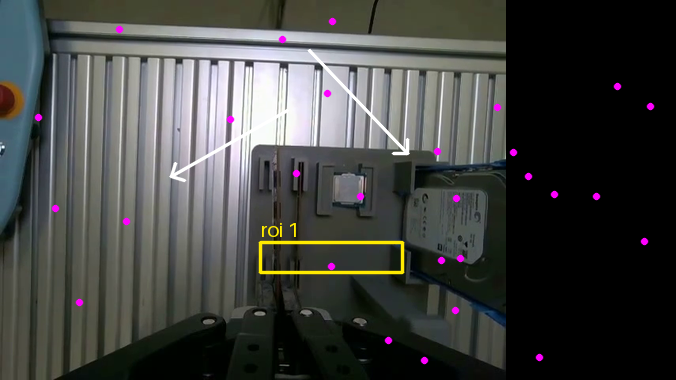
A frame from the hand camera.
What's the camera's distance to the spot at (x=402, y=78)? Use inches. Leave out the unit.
13.7
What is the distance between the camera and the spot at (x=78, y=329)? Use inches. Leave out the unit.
14.0
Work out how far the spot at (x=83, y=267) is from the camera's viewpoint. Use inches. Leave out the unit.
14.1
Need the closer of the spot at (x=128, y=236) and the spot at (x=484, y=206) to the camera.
spot at (x=484, y=206)
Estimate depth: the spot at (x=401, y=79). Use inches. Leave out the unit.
13.7
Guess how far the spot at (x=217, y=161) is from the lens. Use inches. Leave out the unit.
13.8
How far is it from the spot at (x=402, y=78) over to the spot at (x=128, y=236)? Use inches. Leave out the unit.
14.0
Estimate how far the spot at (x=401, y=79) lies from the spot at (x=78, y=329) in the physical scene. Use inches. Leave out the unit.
18.4
